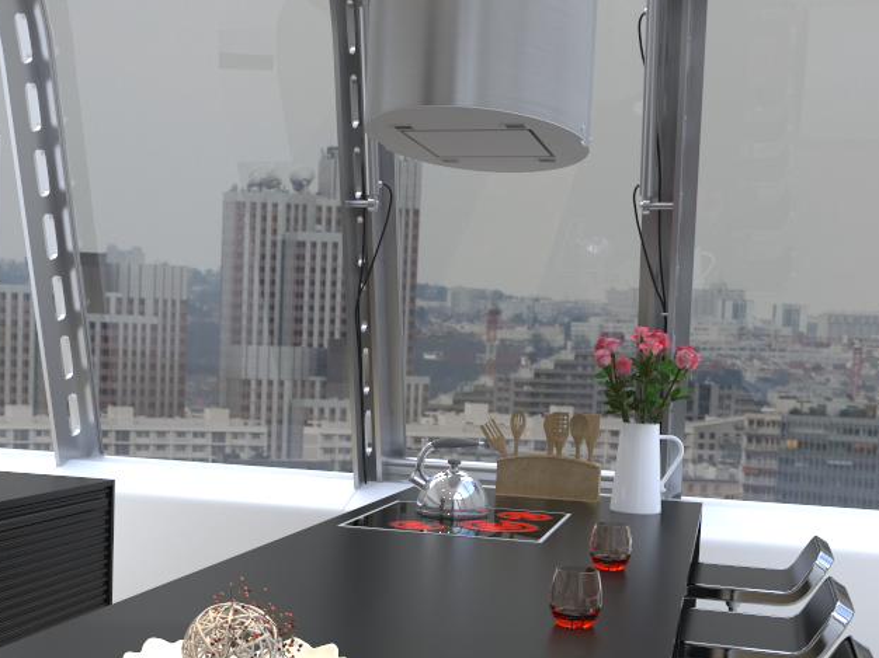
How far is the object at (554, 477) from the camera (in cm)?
431.3
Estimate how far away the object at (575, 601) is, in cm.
229.2
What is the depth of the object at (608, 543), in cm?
291.8
